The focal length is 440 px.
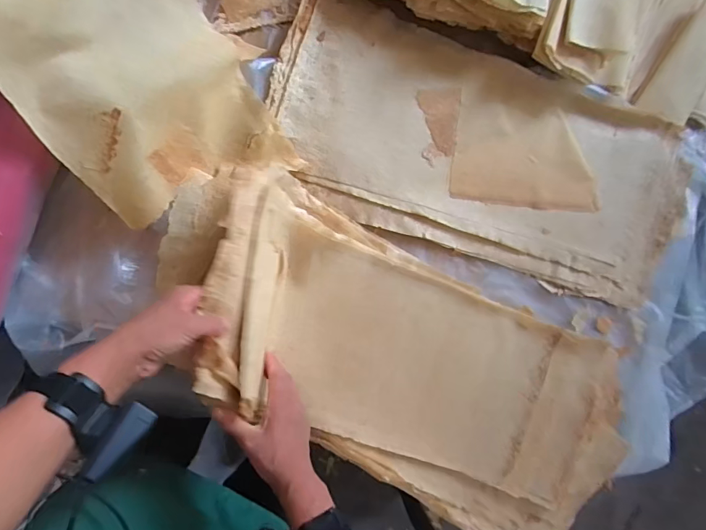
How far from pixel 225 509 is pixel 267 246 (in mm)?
394

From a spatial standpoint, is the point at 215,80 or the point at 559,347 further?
the point at 559,347

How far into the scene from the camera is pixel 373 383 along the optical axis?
663mm

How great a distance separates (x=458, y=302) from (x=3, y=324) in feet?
2.077

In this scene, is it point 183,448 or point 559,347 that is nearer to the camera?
point 559,347

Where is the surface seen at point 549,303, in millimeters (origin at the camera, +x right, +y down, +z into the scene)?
(330, 63, 763)

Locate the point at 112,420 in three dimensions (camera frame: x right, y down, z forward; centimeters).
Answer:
(-21.0, 13.5, 37.7)

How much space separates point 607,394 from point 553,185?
0.343 m

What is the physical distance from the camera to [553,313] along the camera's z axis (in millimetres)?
770

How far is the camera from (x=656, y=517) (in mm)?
1471

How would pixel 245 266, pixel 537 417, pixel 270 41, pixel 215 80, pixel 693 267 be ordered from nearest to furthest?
1. pixel 245 266
2. pixel 215 80
3. pixel 270 41
4. pixel 537 417
5. pixel 693 267

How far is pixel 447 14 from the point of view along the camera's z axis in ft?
2.095

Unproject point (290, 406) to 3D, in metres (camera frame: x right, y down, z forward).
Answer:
(-0.074, 0.164, 0.514)

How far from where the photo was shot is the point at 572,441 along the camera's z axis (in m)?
0.723

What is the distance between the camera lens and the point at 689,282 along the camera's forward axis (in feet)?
2.979

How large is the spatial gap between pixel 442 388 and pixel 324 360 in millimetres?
198

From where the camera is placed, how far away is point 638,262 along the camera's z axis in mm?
773

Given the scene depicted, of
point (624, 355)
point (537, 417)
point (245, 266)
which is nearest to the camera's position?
point (245, 266)

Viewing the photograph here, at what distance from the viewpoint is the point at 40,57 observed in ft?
1.425

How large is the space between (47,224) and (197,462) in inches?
30.12

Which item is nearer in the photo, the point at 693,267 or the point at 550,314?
the point at 550,314

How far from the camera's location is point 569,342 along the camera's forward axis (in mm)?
721

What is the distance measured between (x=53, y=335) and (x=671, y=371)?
3.611 ft
